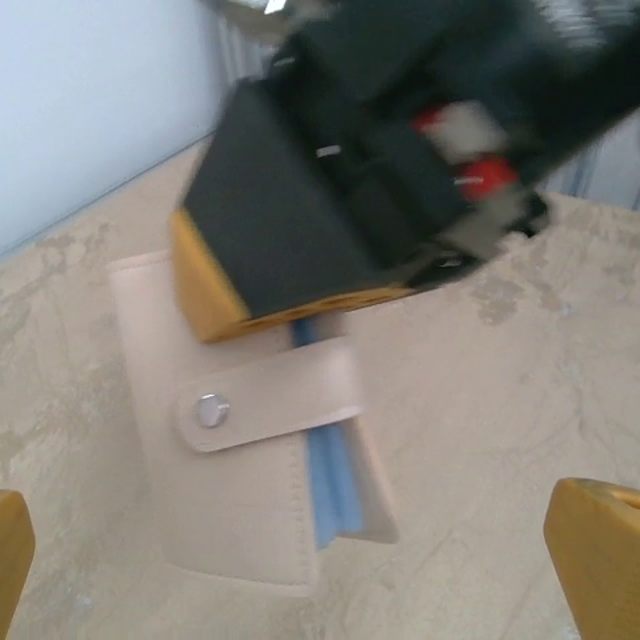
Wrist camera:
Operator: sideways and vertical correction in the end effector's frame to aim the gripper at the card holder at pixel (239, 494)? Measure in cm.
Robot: Left 1.2 cm, down 3.9 cm.
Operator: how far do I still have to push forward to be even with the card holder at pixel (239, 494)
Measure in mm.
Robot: 42 mm.
